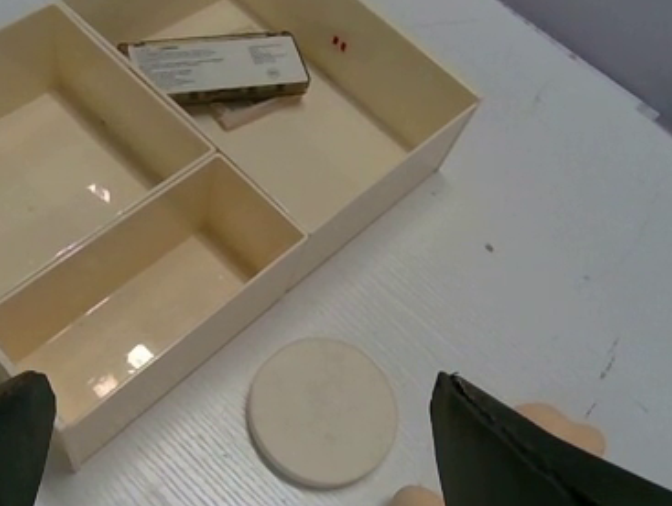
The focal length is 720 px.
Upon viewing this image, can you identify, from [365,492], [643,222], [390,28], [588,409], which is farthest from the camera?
[643,222]

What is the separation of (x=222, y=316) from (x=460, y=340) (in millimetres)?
172

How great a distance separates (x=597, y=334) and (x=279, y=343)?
222 millimetres

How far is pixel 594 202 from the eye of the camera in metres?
0.564

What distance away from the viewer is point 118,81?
17.37 inches

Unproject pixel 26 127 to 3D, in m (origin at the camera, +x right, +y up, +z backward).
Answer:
(-0.207, 0.084, -0.470)

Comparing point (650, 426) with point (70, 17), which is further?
point (650, 426)

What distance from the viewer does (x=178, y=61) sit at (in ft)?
1.643

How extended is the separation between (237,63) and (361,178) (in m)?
0.120

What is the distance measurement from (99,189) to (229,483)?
8.11 inches

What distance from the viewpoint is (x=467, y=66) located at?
61.0 centimetres

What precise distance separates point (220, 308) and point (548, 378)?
0.756 feet

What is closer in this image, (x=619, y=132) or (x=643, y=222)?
(x=643, y=222)

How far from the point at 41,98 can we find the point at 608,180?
1.400ft

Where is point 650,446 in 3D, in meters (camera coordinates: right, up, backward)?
(0.200, -0.123, -0.464)

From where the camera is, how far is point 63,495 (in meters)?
0.359

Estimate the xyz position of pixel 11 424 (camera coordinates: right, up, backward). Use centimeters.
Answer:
(-5.7, -3.0, -12.0)

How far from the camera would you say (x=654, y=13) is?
61.6cm

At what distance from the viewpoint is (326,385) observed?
0.420m

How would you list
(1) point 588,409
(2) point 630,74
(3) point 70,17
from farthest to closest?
(2) point 630,74, (1) point 588,409, (3) point 70,17

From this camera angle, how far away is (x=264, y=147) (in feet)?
1.675

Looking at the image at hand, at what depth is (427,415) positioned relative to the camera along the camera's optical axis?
0.437m

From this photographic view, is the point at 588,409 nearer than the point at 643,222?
Yes
